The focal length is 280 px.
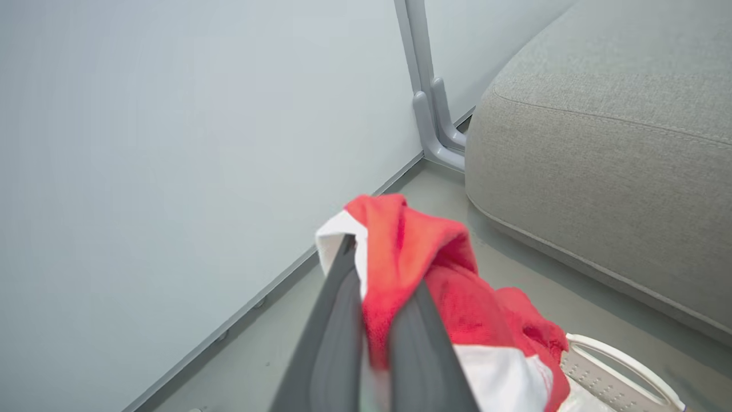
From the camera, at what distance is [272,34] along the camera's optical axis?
16.40 inches

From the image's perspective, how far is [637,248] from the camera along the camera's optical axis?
1.067 ft

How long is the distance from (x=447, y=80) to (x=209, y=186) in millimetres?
607

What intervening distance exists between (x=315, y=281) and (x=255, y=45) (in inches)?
19.48

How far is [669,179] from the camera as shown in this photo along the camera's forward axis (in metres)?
0.266

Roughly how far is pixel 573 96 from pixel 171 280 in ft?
2.117

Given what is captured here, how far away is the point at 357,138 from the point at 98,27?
1.387ft

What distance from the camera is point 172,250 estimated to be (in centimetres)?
44.1

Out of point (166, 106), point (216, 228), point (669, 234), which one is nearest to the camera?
point (669, 234)

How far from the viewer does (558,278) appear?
507 millimetres

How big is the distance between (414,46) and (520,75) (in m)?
0.293

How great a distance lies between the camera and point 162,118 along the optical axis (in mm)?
368

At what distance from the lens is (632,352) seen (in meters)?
0.403

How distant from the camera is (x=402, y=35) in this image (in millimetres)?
573

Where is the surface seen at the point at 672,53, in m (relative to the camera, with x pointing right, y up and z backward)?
(0.351, 0.166, -0.296)

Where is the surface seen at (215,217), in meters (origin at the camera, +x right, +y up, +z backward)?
(-0.254, -0.034, -0.467)

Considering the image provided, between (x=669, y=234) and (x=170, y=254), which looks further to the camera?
(x=170, y=254)

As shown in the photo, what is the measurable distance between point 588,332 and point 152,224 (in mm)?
702

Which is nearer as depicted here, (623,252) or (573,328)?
(623,252)

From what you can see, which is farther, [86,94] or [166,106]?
[166,106]

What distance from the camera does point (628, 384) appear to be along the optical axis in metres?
0.284

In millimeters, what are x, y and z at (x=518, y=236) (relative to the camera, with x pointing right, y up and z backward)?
(271, -68, -494)

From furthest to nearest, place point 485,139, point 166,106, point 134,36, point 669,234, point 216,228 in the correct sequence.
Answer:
point 216,228 → point 485,139 → point 166,106 → point 134,36 → point 669,234
